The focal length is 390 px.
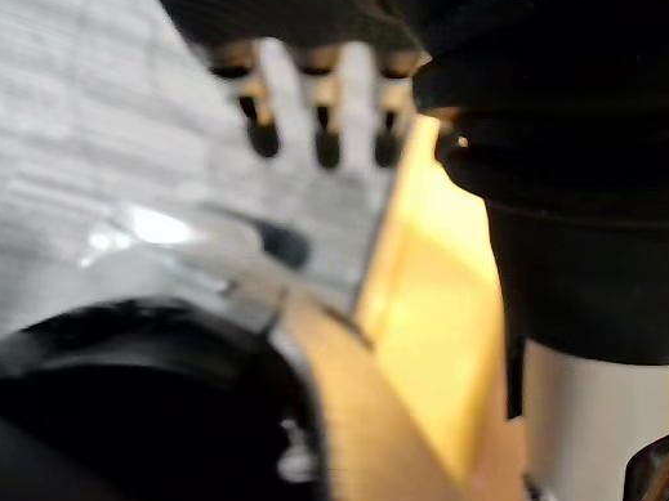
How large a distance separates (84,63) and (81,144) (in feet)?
0.348

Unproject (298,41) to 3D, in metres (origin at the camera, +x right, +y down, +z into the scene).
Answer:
(-0.009, -0.054, 0.099)

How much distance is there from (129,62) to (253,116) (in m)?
0.485

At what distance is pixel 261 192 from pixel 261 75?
456 mm

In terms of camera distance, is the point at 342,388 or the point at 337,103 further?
the point at 337,103

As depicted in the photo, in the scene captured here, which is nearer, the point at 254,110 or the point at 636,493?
the point at 636,493

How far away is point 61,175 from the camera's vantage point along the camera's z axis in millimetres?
519

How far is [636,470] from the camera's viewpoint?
0.060 metres

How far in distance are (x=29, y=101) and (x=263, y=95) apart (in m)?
0.525

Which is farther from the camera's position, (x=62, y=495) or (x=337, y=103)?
(x=337, y=103)

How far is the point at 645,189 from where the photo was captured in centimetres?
4.6

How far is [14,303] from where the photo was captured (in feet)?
1.712

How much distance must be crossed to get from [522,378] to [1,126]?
651mm

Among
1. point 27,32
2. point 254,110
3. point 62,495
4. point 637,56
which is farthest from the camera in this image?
point 27,32

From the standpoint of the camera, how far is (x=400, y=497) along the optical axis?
0.081 meters

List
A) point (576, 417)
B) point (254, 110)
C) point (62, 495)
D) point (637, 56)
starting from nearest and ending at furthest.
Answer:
point (637, 56) < point (576, 417) < point (62, 495) < point (254, 110)

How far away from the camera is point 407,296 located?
456 millimetres

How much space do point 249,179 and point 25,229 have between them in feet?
0.970

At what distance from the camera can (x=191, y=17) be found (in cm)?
8.8

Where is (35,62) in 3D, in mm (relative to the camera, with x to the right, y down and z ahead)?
(-383, -242, 501)

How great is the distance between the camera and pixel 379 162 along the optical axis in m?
0.201

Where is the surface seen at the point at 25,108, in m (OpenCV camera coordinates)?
(-0.397, -0.182, 0.503)

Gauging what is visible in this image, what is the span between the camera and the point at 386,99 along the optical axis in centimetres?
15.1
